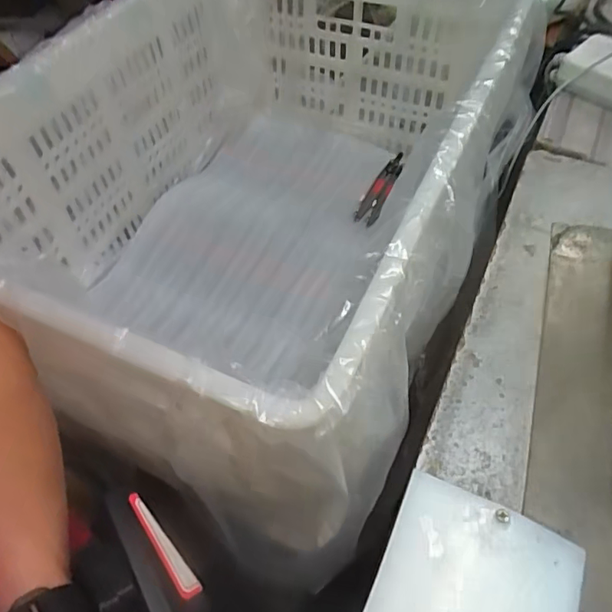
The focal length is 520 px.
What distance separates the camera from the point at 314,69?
59.9cm

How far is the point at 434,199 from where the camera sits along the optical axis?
0.977ft

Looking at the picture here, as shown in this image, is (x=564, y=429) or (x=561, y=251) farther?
(x=561, y=251)

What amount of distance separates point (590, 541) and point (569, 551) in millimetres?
17

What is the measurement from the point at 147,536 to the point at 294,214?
37.5cm

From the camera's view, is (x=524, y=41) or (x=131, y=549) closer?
(x=131, y=549)

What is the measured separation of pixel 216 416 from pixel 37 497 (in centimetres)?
8.7

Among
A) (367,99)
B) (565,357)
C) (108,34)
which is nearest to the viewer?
(565,357)

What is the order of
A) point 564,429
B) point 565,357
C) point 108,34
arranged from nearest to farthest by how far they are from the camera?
point 564,429, point 565,357, point 108,34

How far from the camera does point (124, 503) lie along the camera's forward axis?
24.8cm

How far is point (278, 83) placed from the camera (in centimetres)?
66.0

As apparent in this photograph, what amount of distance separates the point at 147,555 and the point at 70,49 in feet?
1.383

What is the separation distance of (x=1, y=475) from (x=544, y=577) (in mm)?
261

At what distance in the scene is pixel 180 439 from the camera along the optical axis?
10.97 inches

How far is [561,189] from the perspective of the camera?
0.432m

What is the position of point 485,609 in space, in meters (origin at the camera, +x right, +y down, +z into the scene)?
(0.086, 0.146, 0.251)

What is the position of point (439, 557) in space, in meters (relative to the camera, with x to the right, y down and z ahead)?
(0.069, 0.129, 0.268)

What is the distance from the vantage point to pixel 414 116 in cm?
60.5

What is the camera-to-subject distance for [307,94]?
25.30 inches

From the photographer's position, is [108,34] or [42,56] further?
[108,34]

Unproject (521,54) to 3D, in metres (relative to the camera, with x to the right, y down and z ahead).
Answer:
(0.174, -0.204, 0.423)

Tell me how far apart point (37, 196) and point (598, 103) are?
1.702 feet

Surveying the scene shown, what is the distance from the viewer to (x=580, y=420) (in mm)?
314
